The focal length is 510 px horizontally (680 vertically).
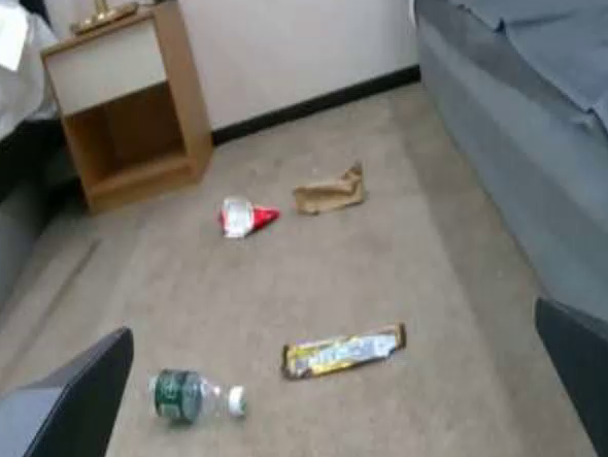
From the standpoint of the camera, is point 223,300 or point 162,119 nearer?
point 223,300

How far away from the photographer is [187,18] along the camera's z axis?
1886 mm

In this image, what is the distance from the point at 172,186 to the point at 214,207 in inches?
11.90

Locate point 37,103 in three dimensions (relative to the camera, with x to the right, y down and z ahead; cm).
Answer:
(-79.9, -28.0, 153.7)

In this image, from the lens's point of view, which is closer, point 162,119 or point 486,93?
point 486,93

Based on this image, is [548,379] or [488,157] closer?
[548,379]

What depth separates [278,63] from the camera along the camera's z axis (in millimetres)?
1925

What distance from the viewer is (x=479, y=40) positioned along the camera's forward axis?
2.931ft

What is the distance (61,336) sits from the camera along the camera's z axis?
1.145 metres

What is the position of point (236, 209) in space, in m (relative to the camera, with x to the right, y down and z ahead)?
(-0.173, -0.035, 1.320)

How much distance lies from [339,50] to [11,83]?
1.077 m

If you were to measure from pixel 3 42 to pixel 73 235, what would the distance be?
19.38 inches

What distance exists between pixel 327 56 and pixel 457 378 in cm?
135.3

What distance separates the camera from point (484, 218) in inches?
41.34

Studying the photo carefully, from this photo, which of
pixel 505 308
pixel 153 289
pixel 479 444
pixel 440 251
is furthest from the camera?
pixel 153 289

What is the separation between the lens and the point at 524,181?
2.536 feet

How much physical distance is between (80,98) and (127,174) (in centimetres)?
24.0

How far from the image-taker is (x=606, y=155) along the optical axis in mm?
499

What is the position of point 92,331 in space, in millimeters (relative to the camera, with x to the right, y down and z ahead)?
(-472, 173, 1123)

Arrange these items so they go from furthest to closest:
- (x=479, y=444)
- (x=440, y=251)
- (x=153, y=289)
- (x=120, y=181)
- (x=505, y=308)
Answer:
(x=120, y=181), (x=153, y=289), (x=440, y=251), (x=505, y=308), (x=479, y=444)

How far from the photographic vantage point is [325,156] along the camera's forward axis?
159.0 centimetres

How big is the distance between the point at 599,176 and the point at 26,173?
62.81 inches

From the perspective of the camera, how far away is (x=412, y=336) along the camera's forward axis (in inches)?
32.44
